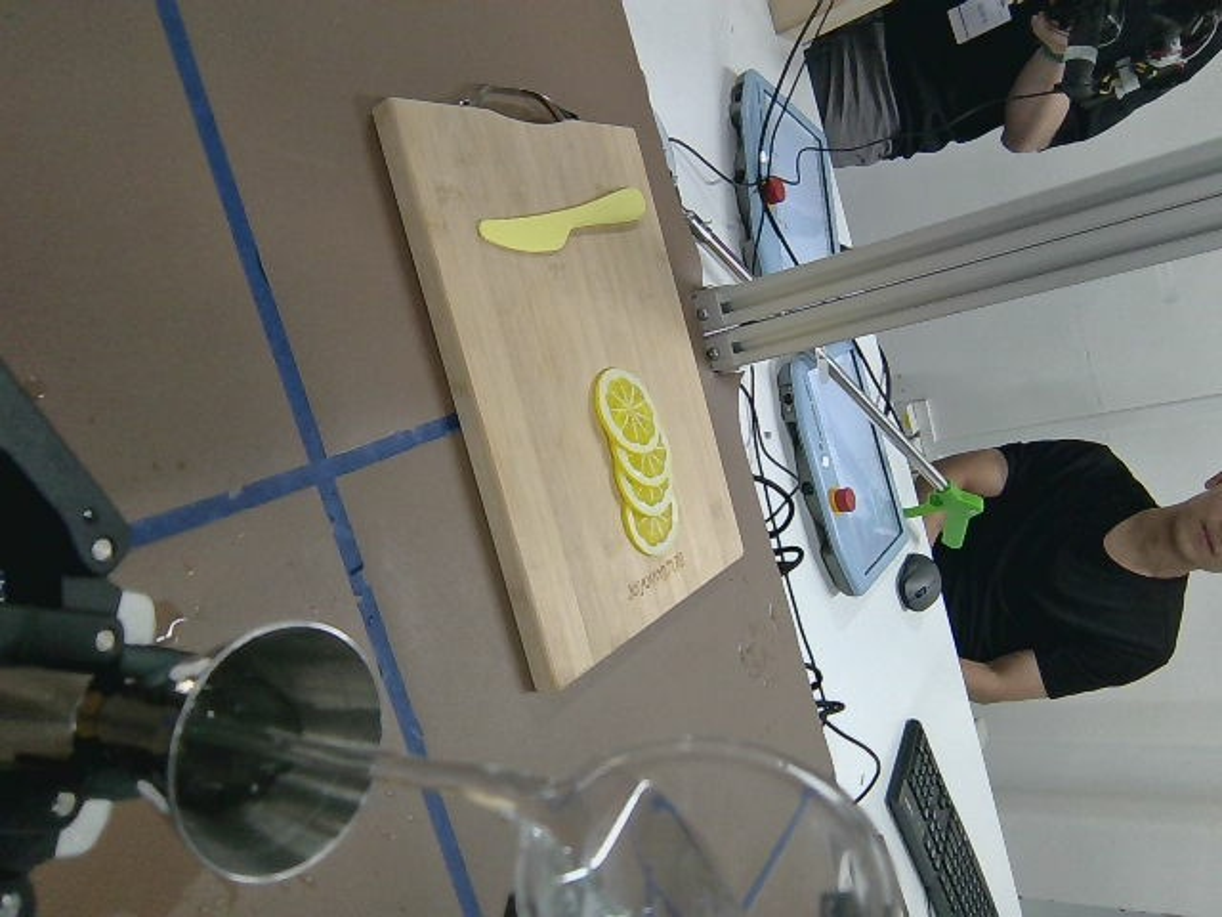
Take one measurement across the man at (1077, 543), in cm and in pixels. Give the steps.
Real span: about 45.6 cm
Endpoints: (1069, 443), (1089, 690)
Span in pixels = sqrt((1089 - 1069)^2 + (690 - 443)^2) = 248 px
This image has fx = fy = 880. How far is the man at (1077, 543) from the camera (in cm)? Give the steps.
Distance from the camera = focal length * real span / span in pixels = 880 * 45.6 / 248 = 161.8 cm
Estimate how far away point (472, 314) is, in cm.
47.9
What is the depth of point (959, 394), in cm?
247.3
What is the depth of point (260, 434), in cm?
38.7
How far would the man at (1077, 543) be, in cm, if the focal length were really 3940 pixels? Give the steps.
Distance from the camera = focal length * real span / span in pixels = 3940 * 45.6 / 248 = 724.5 cm
